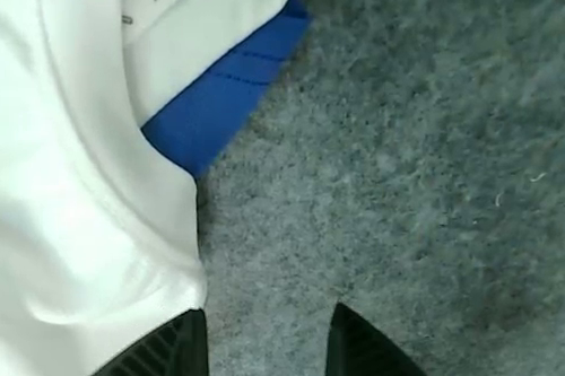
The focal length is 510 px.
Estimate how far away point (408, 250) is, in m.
0.181
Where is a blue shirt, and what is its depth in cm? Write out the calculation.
Pixel: (228, 93)
Endpoints: (166, 156), (307, 14)
Size in pixels = √((307 − 166)² + (156 − 14)²) = 200 px
True size ≈ 5.0 cm
Depth = focal length × true size ÷ size in pixels = 510 × 5.0 ÷ 200 = 12.8 cm
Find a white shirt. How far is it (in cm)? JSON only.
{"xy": [1, 193], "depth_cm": 12.4}
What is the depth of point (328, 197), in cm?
16.6
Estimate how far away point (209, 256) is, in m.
0.174
